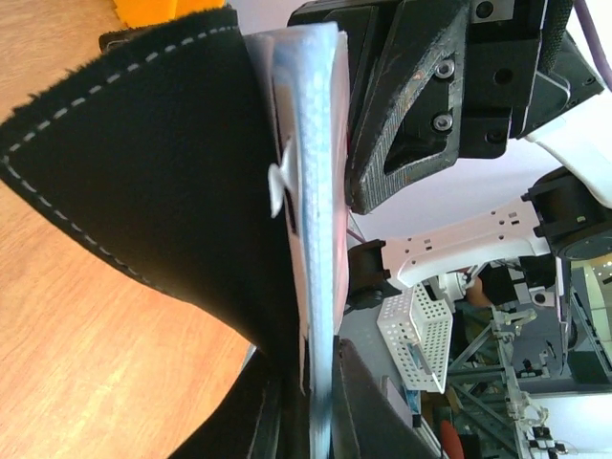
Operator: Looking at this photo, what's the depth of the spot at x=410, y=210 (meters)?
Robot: Approximately 0.859 m.
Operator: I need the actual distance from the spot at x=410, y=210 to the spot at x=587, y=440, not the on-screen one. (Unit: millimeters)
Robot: It's about 3167 mm.
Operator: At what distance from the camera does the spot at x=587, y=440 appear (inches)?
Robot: I'd say 110.1 in.
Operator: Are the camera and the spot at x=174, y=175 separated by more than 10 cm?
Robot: no
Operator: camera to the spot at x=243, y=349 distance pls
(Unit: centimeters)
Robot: Roughly 44.3 cm from the viewpoint.
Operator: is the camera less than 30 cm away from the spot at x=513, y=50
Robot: yes
